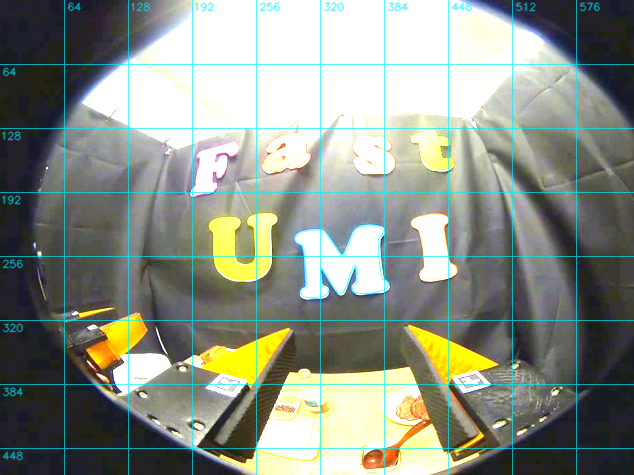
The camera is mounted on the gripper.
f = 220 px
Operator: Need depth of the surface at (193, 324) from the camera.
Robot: 79.1 centimeters
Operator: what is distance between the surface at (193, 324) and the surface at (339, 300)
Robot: 69.5 centimeters
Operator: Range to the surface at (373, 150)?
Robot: 88.4 centimeters
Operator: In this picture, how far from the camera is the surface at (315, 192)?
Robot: 86.9 centimeters
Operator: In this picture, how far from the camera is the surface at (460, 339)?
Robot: 62.1 centimeters
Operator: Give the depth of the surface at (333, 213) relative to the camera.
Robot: 83.7 centimeters
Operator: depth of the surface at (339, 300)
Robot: 76.2 centimeters
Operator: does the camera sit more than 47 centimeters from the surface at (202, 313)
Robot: yep
